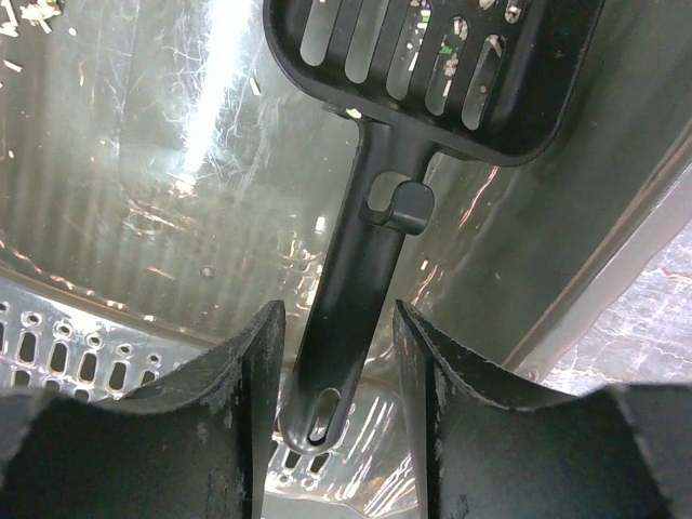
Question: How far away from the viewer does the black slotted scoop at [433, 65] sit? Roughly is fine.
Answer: 0.15 meters

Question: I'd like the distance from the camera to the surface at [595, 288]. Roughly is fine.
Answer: 0.11 meters

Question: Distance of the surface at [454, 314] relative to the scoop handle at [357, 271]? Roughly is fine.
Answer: 0.09 meters

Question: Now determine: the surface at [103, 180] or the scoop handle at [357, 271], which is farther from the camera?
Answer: The surface at [103, 180]

